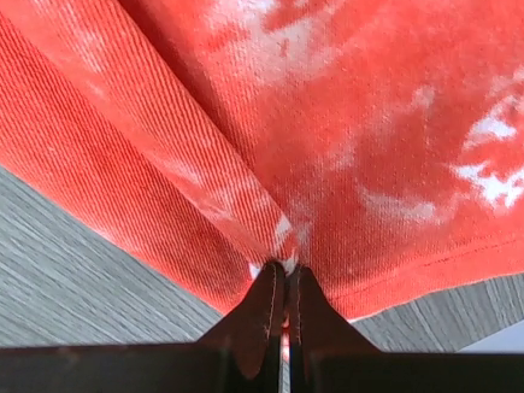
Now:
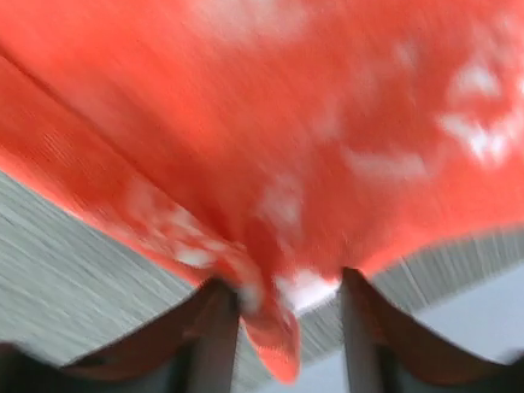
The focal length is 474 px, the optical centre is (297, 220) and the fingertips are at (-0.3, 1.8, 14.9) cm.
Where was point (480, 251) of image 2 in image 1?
[494, 301]
